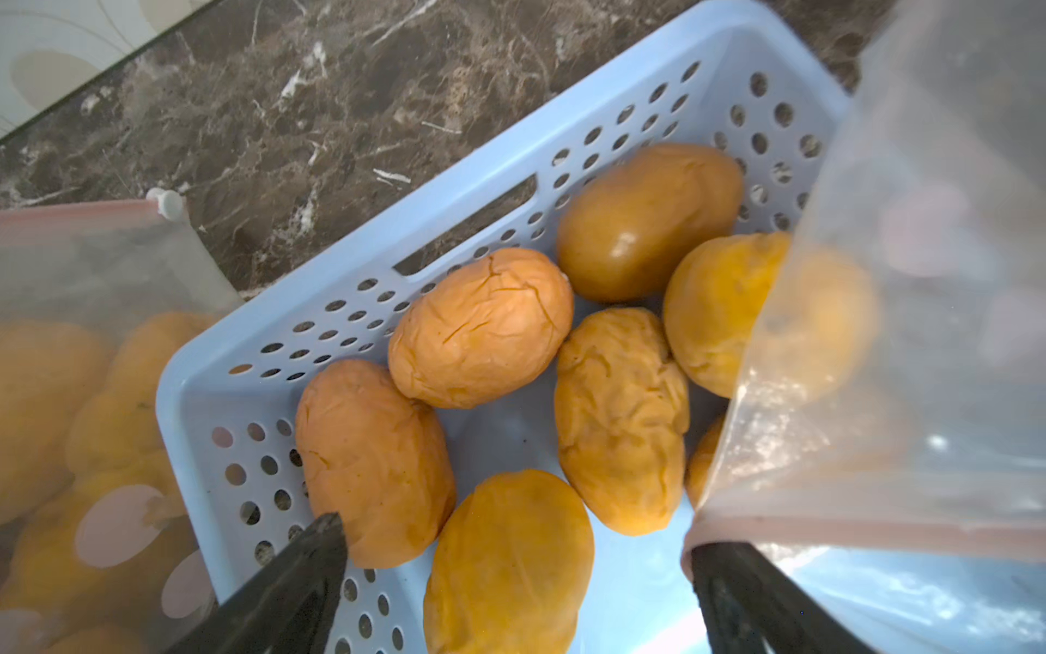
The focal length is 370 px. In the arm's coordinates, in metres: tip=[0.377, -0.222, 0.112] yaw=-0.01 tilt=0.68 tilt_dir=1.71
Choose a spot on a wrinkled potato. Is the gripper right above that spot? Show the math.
Wrinkled potato: at (622, 403)
Where the gripper would land: (534, 491)
Error right in the picture ~ 0.034 m
Error up in the picture ~ 0.031 m
Picture right, in the arm's axes = (cos(yaw), sin(yaw)) = (cos(-0.01), sin(-0.01)) = (1.000, -0.010)
Picture up, in the arm's axes = (-sin(yaw), cos(yaw)) = (0.010, 1.000)
Move = error right * picture right + error up * picture up = 0.034 * (1.000, -0.010) + 0.031 * (0.010, 1.000) = (0.034, 0.031) m
New position = tip + move = (0.377, -0.222) + (0.034, 0.031) = (0.411, -0.191) m
Length of the move = sqrt(0.034**2 + 0.031**2) = 0.046 m
Lined up (within 0.02 m)? 0.046 >= 0.02, so no
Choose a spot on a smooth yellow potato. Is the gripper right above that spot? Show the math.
Smooth yellow potato: at (662, 203)
Where the gripper would land: (534, 491)
Error right in the picture ~ 0.052 m
Error up in the picture ~ 0.103 m
Picture right, in the arm's axes = (cos(yaw), sin(yaw)) = (cos(-0.01), sin(-0.01)) = (1.000, -0.010)
Picture up, in the arm's axes = (-sin(yaw), cos(yaw)) = (0.010, 1.000)
Move = error right * picture right + error up * picture up = 0.052 * (1.000, -0.010) + 0.103 * (0.010, 1.000) = (0.053, 0.102) m
New position = tip + move = (0.377, -0.222) + (0.053, 0.102) = (0.430, -0.120) m
Length of the move = sqrt(0.053**2 + 0.102**2) = 0.115 m
Lined up (within 0.02 m)? 0.115 >= 0.02, so no
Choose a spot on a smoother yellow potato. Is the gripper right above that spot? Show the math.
Smoother yellow potato: at (506, 589)
Where the gripper would land: (534, 491)
Error right in the picture ~ -0.010 m
Error up in the picture ~ -0.028 m
Picture right, in the arm's axes = (cos(yaw), sin(yaw)) = (cos(-0.01), sin(-0.01)) = (1.000, -0.010)
Picture up, in the arm's axes = (-sin(yaw), cos(yaw)) = (0.010, 1.000)
Move = error right * picture right + error up * picture up = -0.010 * (1.000, -0.010) + (-0.028) * (0.010, 1.000) = (-0.010, -0.028) m
New position = tip + move = (0.377, -0.222) + (-0.010, -0.028) = (0.367, -0.250) m
Length of the move = sqrt((-0.010)**2 + (-0.028)**2) = 0.030 m
Lined up (within 0.02 m)? 0.030 >= 0.02, so no
